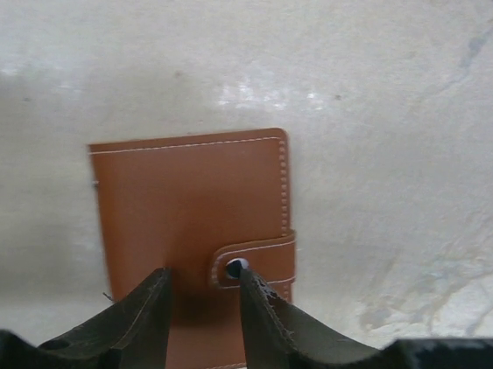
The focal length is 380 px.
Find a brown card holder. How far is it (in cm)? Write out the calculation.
Location: (193, 201)
Edge pixels: (106, 263), (294, 246)
Span in the image = sqrt((294 - 106)^2 + (263 - 246)^2) = 189 px
Actual span ≈ 8.6 cm
Distance = focal length * actual span / span in the image = 380 * 8.6 / 189 = 17.3 cm
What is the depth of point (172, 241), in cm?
17.1
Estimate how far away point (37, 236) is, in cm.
16.6
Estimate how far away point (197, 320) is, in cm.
18.2
